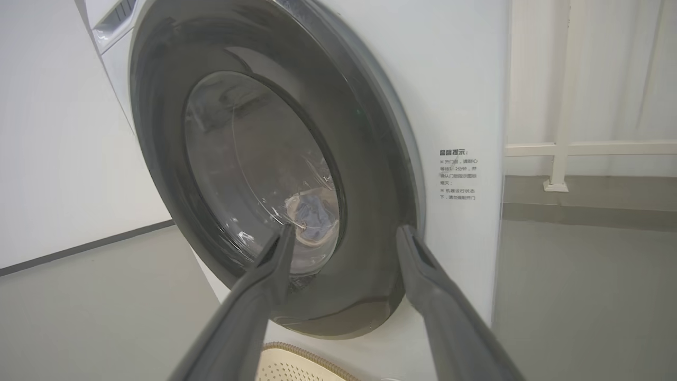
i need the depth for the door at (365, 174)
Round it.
0.24 meters
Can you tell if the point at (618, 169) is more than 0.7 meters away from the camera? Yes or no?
Yes
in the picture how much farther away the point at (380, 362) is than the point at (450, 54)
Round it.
0.23 meters
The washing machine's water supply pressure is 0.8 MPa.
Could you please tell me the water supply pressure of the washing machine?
0.8 MPa
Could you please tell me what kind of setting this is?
It looks like an indoor space with a plain grey floor.
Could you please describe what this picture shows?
Two dark gripper fingers reach toward a white front-loading washing machine with a dark round door, with some pale and bluish fabric-like material visible through the glass and part of a perforated cream basket below.
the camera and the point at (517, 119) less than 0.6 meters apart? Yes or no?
No
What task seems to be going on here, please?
The gripper seems to be doing a laundry task at the washing machine.
